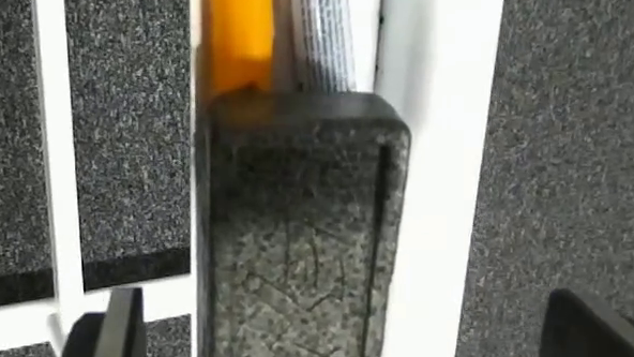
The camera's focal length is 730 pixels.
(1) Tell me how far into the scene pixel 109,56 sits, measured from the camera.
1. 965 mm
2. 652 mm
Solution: 1. 965 mm
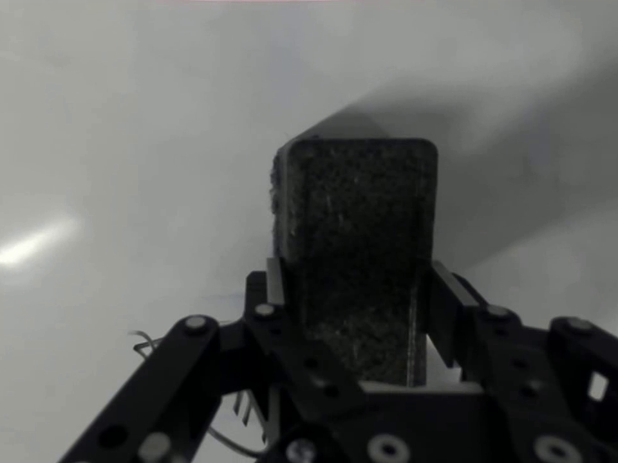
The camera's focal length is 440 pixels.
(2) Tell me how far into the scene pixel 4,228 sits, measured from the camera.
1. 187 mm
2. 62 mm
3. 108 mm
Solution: 1. 187 mm
